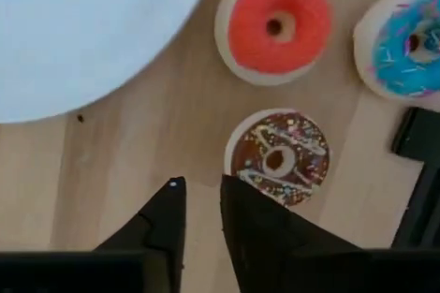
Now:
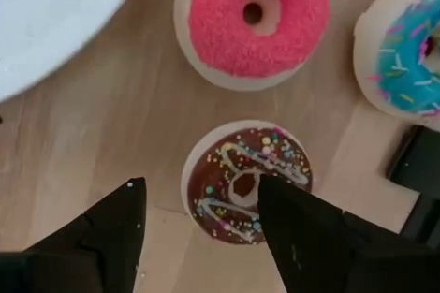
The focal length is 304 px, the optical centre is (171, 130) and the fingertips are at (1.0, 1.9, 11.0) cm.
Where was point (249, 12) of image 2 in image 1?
[270, 26]
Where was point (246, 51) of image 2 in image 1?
[271, 54]
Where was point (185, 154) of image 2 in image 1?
[226, 138]
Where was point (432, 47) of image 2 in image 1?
[418, 43]
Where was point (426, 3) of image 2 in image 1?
[405, 11]
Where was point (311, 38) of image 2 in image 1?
[319, 43]
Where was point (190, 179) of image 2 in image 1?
[233, 154]
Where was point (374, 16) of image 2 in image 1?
[367, 23]
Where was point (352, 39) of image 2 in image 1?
[352, 41]
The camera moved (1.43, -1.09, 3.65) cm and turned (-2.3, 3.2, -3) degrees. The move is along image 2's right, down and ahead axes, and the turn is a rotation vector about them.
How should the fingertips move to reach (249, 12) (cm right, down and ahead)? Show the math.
In image 1: (270, 26)
Lens distortion: small, but the shift is too small to rely on once the turn is undone
Depth by eye ≈ 9.9 cm
Right of the camera = (x - centre x) × depth / focal length = (249 - 171) × 9.9 / 304 = 2.5 cm
Down from the camera = (y - centre y) × depth / focal length = (12 - 130) × 9.9 / 304 = -3.8 cm
From the fingertips = (right, down, depth) - fingertips = (2.5, -3.8, 9.9) - (1.0, 1.9, 11.0) = (1.5, -5.7, -1.1) cm
Between the fingers? no
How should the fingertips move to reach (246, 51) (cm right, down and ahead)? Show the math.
In image 1: (271, 54)
Lens distortion: small
With the camera's turn undone = (271, 54) rotated by (2.3, -3.2, 3) degrees = (258, 47)
Parallax in x = 258 - 246 = 12 px
Pixels from centre = 258 - 171 = 87 px
Depth = (focal length × move right - pixels from centre × move ahead) / parallax = (304 × 1.43 - 87 × 3.65) / 12 = (434.72 - 317.55) / 12 = 117.17 / 12 = 9.8 cm
Right of the camera = (x - centre x) × depth / focal length = (246 - 171) × 9.8 / 304 = 2.4 cm
Down from the camera = (y - centre y) × depth / focal length = (51 - 130) × 9.8 / 304 = -2.5 cm
From the fingertips = (right, down, depth) - fingertips = (2.4, -2.5, 9.8) - (1.0, 1.9, 11.0) = (1.4, -4.4, -1.2) cm
Between the fingers? no
